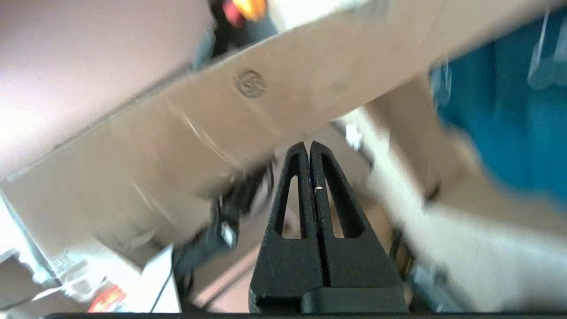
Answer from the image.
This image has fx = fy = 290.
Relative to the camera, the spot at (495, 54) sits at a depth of 13 in.
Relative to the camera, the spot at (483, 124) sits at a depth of 15 in.
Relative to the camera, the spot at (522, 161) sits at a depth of 15 in.
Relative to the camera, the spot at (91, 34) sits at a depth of 36 in.
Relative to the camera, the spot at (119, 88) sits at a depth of 39 in.
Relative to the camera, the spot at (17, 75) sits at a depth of 34 in.
